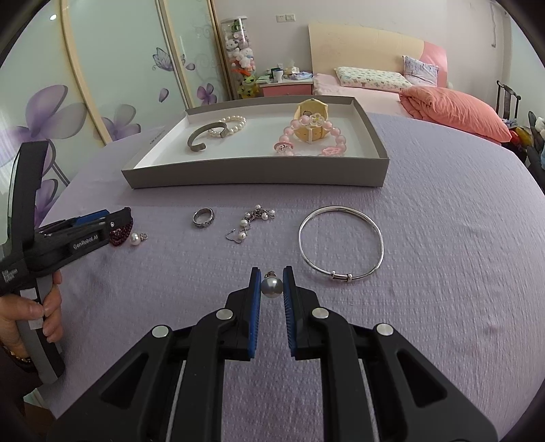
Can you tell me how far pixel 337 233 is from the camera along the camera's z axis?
16.7cm

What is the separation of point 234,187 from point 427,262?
7.83 inches

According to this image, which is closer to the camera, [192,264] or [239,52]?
[192,264]

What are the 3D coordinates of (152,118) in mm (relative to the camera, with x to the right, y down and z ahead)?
(-706, -606, 989)

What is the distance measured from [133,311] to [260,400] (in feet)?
0.408

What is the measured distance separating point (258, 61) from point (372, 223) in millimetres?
2222

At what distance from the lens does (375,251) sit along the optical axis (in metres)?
0.150

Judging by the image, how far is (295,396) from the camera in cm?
9.3

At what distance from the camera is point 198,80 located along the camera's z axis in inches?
52.59

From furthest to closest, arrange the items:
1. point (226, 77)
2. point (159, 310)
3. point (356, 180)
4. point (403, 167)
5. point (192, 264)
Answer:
point (226, 77) > point (403, 167) > point (356, 180) > point (192, 264) > point (159, 310)

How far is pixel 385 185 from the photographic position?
0.196m

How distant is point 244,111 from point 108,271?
33.5cm

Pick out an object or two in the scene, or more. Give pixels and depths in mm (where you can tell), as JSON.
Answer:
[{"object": "white pearl pendant", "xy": [136, 239], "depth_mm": 182}, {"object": "silver bangle", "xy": [340, 243]}, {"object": "pearl chain", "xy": [245, 222]}, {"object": "cuff", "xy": [204, 138], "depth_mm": 314}, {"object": "grey pearl pendant", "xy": [271, 287], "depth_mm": 116}, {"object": "grey tray", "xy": [255, 177], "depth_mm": 209}]

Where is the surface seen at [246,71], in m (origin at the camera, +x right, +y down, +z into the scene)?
(-0.240, -1.428, 1.635)

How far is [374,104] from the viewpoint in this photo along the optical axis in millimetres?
1093

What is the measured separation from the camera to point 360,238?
0.160 meters

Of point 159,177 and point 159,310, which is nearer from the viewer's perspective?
point 159,310

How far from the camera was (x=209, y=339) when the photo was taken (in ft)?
0.205
